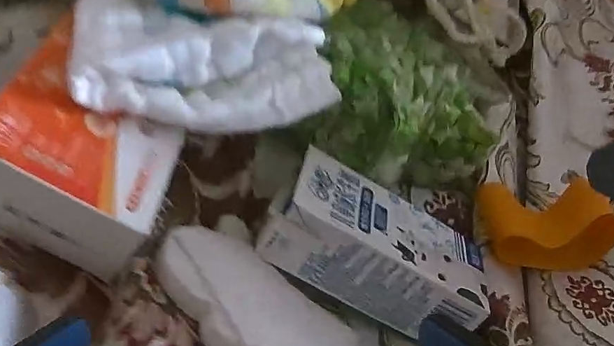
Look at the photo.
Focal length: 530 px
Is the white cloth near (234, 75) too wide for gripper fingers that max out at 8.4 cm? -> No.
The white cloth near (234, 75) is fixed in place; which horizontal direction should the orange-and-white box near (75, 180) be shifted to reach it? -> right
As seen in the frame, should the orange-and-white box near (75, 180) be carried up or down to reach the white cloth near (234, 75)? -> up
